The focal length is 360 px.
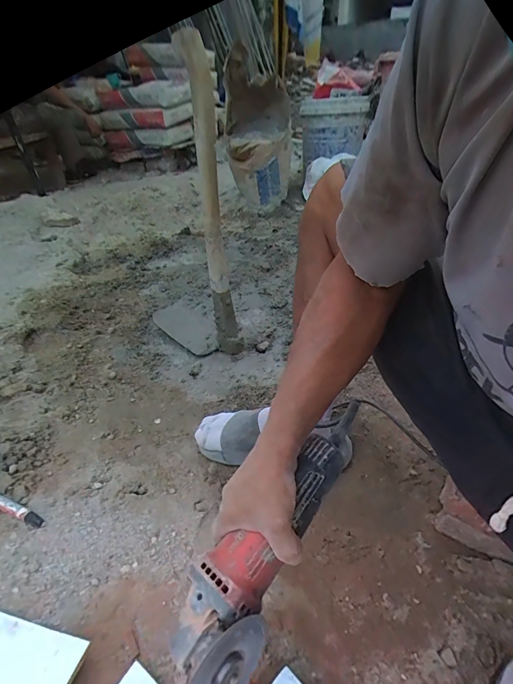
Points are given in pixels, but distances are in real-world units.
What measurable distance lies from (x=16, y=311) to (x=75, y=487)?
719mm

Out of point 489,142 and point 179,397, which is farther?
point 179,397

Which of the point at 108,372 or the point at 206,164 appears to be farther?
the point at 108,372

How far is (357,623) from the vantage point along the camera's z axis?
43.3 centimetres

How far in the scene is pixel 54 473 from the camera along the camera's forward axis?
23.62 inches

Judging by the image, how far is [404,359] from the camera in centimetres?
42.8

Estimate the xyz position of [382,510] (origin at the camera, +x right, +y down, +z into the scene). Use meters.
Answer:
(0.186, 0.250, 0.536)

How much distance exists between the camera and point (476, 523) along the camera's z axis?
45.0 cm

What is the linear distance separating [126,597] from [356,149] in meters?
1.771

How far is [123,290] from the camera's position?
3.805 feet

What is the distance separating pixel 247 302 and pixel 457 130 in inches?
35.11

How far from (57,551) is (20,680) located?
0.148m

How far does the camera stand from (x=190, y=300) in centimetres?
106.1

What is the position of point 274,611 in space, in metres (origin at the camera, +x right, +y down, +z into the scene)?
(0.022, 0.331, 0.444)

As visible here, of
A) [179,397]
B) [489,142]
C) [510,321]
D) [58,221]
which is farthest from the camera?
[58,221]

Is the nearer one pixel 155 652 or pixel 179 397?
pixel 155 652

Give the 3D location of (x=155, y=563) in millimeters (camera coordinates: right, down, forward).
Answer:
(-137, 303, 493)

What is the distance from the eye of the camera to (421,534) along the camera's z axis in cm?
49.7

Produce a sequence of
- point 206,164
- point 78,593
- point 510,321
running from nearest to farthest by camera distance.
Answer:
point 510,321 → point 78,593 → point 206,164

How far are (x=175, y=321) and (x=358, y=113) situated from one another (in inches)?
52.58

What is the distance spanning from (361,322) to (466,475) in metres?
0.189

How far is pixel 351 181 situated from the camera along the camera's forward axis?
1.081 feet

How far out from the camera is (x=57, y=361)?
868mm
